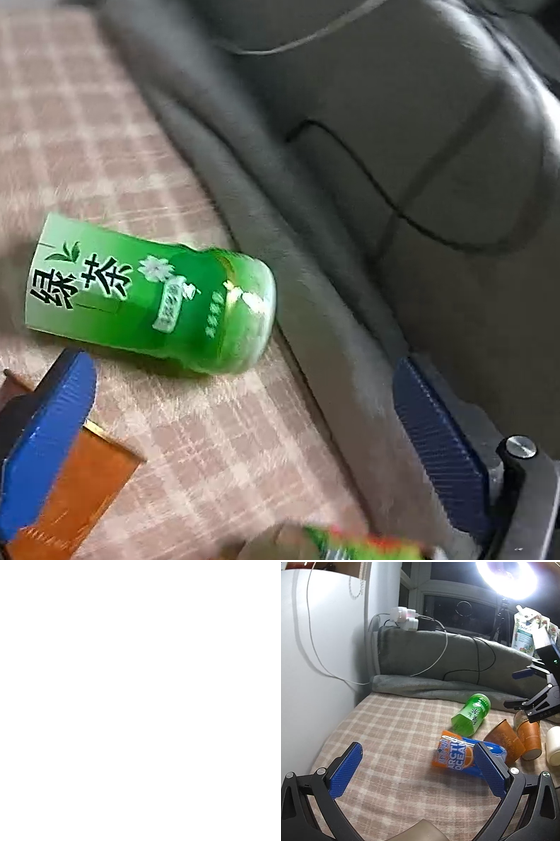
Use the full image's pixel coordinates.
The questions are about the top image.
estimated width of the green tea cup near column 152, row 295 = 5.3 centimetres
viewer distance to the green tea cup near column 152, row 295 = 18.6 centimetres
